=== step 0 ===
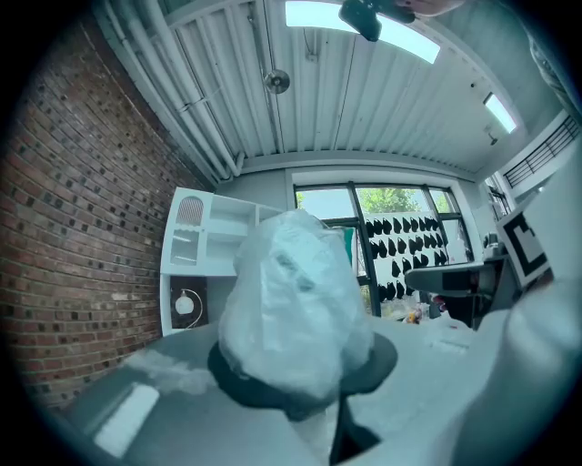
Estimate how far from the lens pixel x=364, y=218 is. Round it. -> approx. 6ft
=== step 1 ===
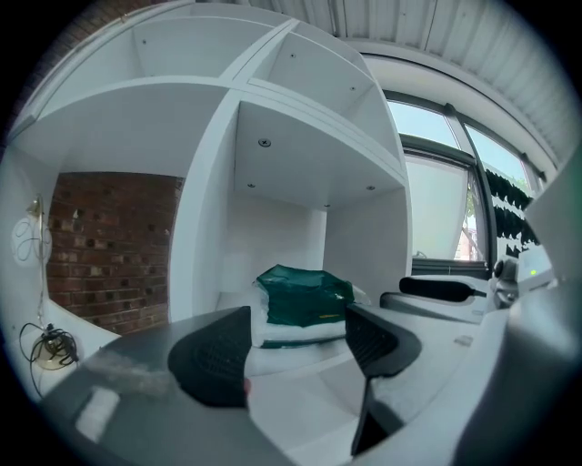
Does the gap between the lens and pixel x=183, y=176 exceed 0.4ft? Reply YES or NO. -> YES
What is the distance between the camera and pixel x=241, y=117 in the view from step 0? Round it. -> approx. 4ft
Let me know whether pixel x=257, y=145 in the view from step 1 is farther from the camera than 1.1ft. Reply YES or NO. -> NO
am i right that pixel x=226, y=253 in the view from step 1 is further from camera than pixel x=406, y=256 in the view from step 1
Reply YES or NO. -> YES
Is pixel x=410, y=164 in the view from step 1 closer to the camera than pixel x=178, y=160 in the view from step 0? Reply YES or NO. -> YES
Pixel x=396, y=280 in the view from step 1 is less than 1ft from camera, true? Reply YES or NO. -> YES
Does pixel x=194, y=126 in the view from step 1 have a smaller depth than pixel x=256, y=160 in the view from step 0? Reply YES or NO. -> YES
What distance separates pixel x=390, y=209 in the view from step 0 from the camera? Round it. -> approx. 6ft
